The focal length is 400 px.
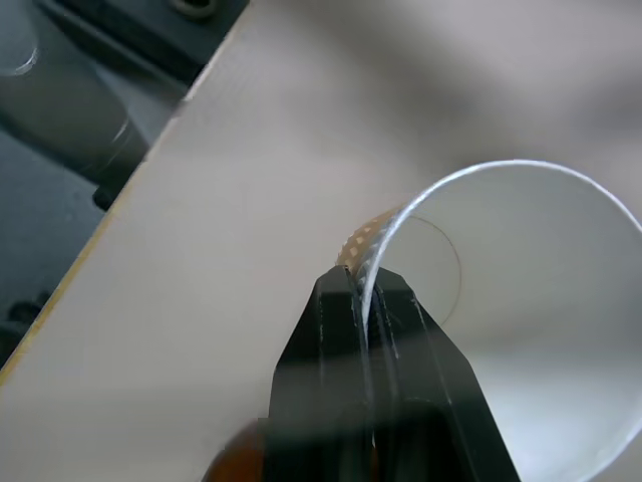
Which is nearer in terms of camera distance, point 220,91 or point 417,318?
point 417,318

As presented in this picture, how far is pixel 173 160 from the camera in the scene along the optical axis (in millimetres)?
206

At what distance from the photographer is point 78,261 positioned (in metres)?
0.192

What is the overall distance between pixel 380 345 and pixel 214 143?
0.176 m

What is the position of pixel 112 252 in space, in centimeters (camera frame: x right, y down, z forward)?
(-9.9, 0.6, 19.2)

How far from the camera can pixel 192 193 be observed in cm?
20.6

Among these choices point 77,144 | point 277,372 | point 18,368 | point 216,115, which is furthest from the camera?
point 77,144

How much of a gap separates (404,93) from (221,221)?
14.6cm

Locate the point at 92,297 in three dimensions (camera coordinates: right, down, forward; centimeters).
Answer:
(-10.6, 2.7, 18.6)

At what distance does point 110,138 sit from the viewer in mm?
390

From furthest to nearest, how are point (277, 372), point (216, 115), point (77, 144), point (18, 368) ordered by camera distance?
point (77, 144) → point (216, 115) → point (18, 368) → point (277, 372)

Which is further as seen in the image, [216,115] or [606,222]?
[216,115]

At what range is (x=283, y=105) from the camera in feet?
0.752

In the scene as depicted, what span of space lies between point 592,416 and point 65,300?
0.666ft

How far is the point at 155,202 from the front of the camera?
20.0 cm

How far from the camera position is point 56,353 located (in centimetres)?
17.8

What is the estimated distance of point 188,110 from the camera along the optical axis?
212mm

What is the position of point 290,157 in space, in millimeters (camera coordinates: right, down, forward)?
(-15, -48, 225)

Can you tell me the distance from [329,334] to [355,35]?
239 mm

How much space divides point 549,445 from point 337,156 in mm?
177

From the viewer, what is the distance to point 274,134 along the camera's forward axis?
22.5 centimetres

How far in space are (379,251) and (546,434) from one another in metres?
0.063
